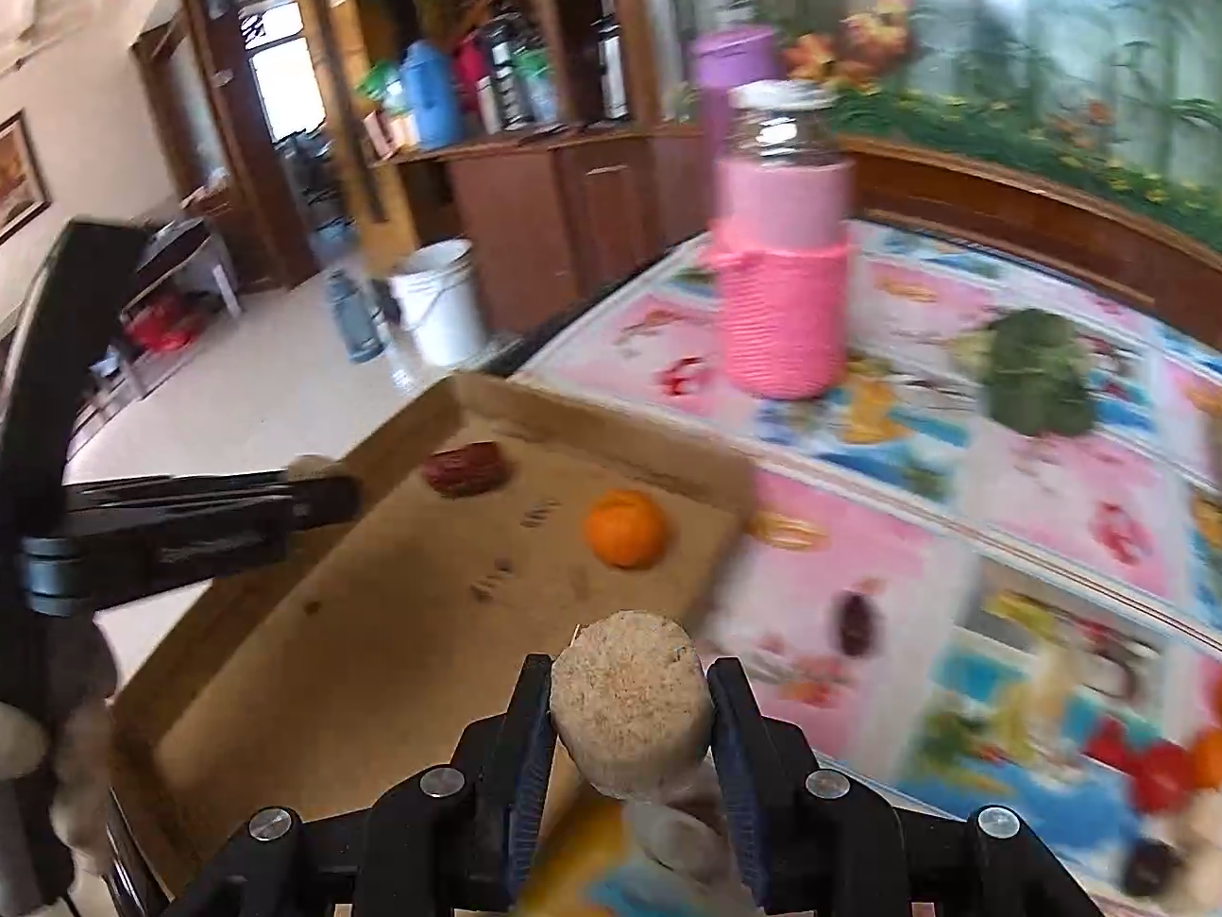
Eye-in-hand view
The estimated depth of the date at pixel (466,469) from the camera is 30.0 centimeters.
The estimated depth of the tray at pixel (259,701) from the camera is 23.3 centimeters.
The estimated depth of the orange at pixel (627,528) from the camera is 25.1 centimeters.
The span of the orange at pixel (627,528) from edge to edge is 3.7 centimeters.
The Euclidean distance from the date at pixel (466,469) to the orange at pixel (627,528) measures 10.3 centimeters.
